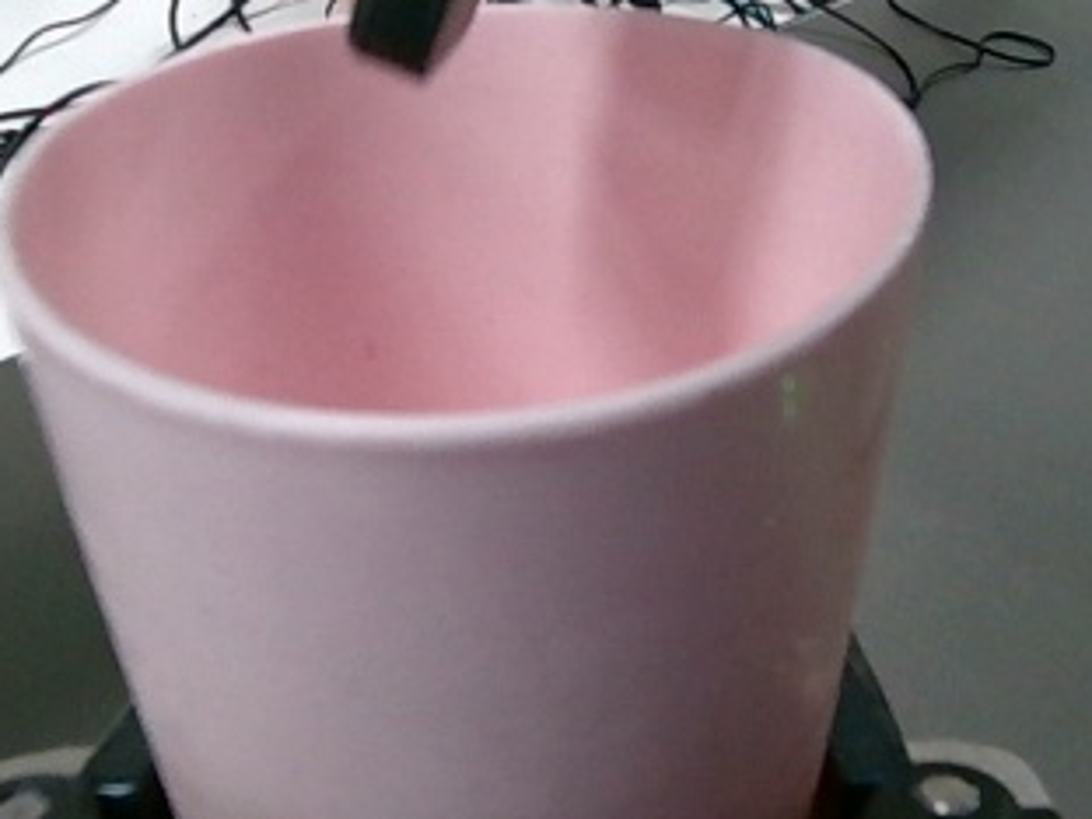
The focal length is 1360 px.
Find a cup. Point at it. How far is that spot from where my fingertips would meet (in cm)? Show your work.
Where the fingertips would meet: at (528, 727), depth: about 16.4 cm
Cup: at (341, 435), depth: about 7.2 cm
Ahead = object depth - fingertip depth = 7.2 - 16.4 = -9.2 cm
Right of the fingertips: about -0.4 cm
Down from the fingertips: about -5.0 cm
Straight-line distance = sqrt(ahead^2 + right^2 + down^2) = sqrt((-9.2)^2 + (-0.4)^2 + (-5.0)^2) = 10.5 cm
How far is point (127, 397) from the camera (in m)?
0.077
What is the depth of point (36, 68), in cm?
88.9
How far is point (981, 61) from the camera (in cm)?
107.5
